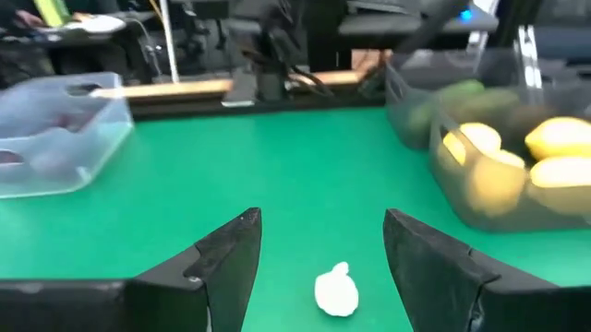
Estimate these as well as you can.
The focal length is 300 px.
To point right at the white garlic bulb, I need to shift seventeen millimetres right and one hundred millimetres down.
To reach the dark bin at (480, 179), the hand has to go right.
